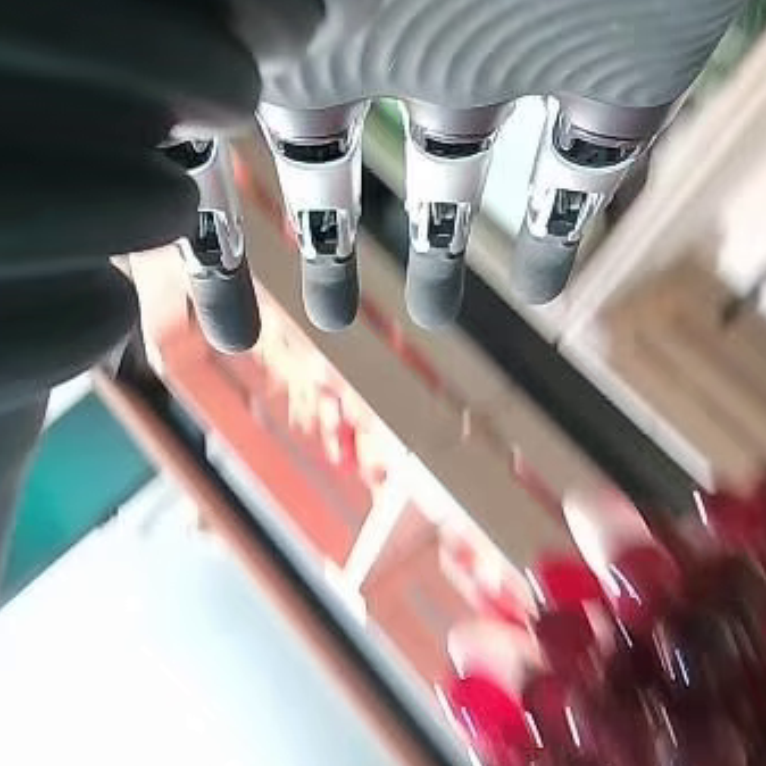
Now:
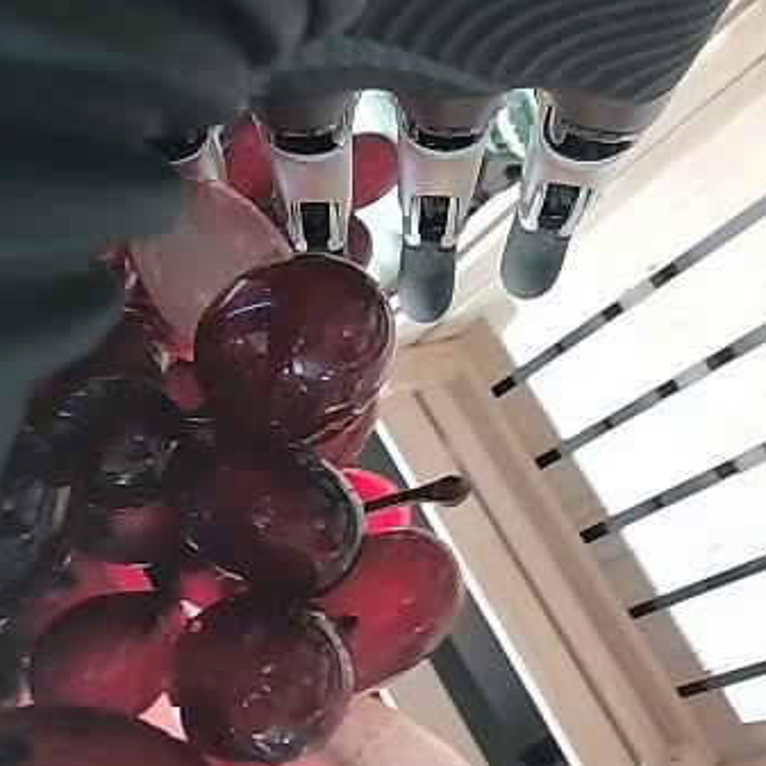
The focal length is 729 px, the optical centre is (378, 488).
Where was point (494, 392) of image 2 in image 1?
[724, 316]
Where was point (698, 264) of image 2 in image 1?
out of view
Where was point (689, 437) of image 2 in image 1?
out of view
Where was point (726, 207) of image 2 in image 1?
out of view
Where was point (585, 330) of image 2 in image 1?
out of view
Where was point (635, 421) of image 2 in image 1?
out of view
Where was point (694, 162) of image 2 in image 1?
out of view
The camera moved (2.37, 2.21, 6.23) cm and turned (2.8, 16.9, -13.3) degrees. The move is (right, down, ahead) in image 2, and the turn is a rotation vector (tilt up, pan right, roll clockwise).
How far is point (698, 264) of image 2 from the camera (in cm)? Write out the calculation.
Same point in image 1: out of view, so can't triangulate
Depth ≈ 54.4 cm
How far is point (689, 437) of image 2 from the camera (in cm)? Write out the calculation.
Same point in image 1: out of view, so can't triangulate
Depth ≈ 57.9 cm
